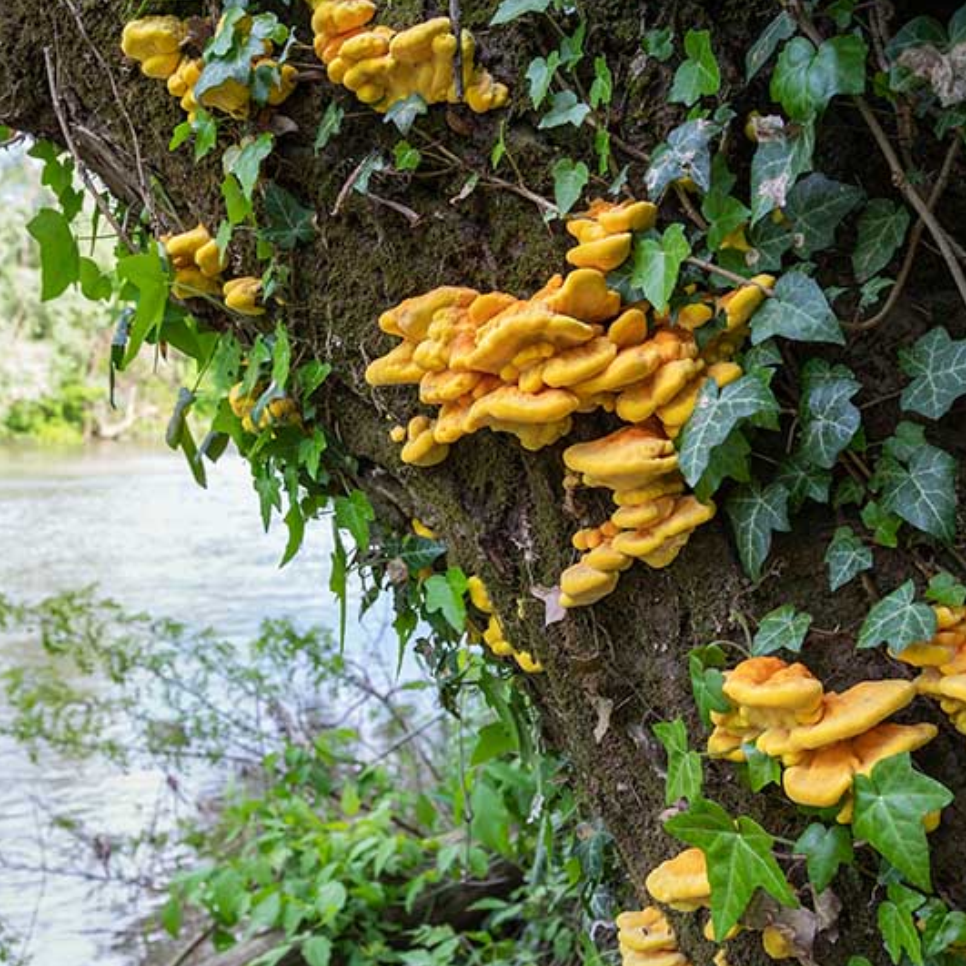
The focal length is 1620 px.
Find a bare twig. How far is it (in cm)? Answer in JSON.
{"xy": [77, 155], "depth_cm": 169.1}
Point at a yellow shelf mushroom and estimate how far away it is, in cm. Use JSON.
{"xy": [395, 53], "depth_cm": 139.3}
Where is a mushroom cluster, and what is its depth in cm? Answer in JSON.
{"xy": [572, 381], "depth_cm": 132.1}
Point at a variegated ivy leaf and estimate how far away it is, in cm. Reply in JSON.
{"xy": [946, 370], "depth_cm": 130.5}
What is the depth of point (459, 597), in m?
1.633
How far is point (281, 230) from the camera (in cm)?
151.8
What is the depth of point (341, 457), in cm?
167.5
